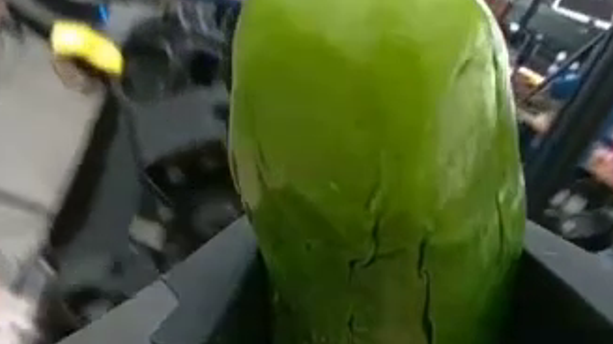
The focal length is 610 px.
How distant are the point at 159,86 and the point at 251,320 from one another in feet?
1.034

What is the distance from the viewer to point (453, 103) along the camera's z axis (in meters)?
0.072

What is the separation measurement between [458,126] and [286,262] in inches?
1.12

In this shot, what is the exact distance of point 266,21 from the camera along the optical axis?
72mm

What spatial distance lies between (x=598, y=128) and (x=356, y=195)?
57.7cm

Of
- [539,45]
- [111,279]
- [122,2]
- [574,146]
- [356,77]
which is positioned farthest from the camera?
[539,45]

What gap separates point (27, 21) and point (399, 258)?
1.332 meters

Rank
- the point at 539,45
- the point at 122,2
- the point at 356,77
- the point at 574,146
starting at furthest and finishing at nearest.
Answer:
the point at 539,45 → the point at 122,2 → the point at 574,146 → the point at 356,77

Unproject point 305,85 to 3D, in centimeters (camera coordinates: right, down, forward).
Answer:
(0.0, -1.0, 7.1)

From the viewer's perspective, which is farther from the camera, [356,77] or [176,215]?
[176,215]

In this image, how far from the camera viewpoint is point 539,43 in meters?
4.499

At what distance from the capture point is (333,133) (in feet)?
0.234

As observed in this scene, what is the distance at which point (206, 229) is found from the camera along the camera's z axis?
318 mm

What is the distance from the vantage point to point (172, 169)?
11.90 inches

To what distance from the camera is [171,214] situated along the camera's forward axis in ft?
1.053

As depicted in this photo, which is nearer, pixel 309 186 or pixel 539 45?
pixel 309 186

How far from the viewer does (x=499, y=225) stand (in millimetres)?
81

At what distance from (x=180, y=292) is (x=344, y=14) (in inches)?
1.50

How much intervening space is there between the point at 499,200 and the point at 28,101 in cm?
329.6

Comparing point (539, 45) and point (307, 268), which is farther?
point (539, 45)

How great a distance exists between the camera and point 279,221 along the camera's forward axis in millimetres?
78

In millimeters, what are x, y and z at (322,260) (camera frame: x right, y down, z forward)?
(2, 11, 78)

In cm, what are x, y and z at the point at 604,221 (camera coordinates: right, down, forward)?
(37.1, 6.1, 74.7)
